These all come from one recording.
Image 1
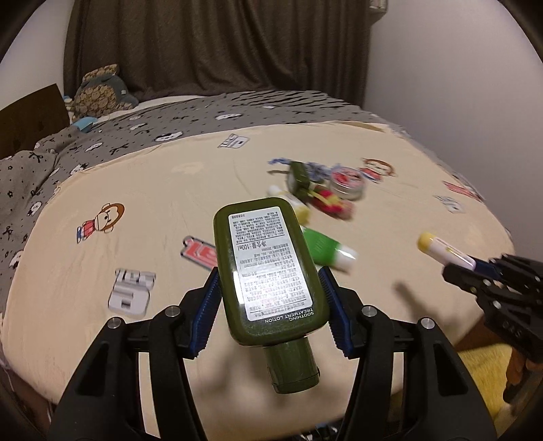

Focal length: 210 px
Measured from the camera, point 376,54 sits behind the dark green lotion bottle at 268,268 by 1159 mm.
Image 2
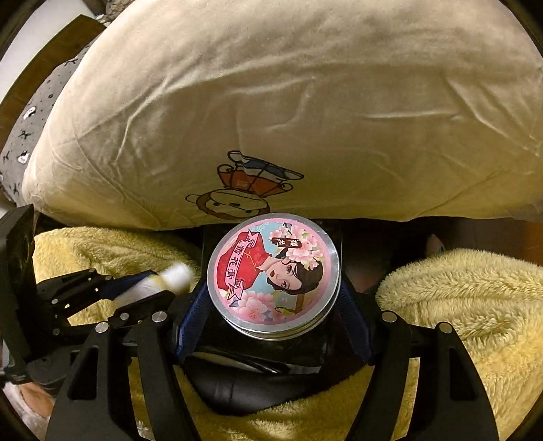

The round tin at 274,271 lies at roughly 96 mm from the camera.
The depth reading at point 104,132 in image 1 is 701 mm.
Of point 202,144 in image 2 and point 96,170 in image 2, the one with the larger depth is point 96,170 in image 2.
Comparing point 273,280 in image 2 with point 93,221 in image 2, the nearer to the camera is point 273,280 in image 2.
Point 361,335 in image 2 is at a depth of 70 mm.
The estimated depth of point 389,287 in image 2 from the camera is 243 mm.
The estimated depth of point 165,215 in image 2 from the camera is 216 mm.
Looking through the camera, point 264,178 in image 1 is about 376 mm away.
